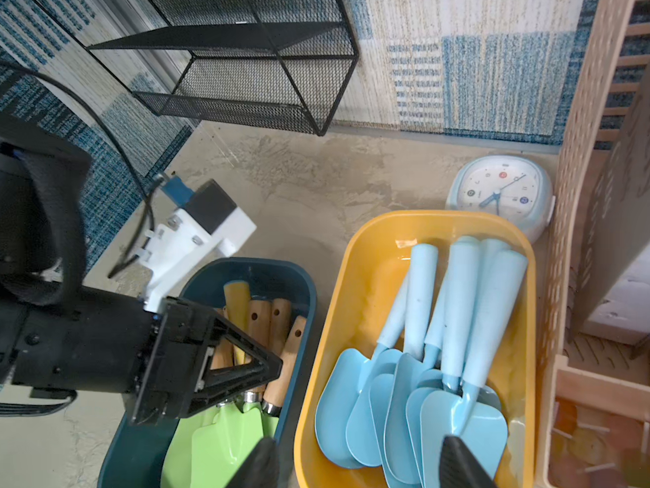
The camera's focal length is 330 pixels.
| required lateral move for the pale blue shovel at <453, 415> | right |
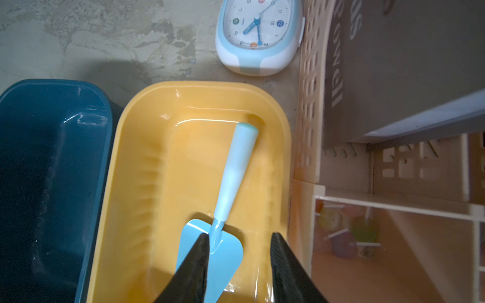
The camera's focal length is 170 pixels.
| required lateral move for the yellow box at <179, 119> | left |
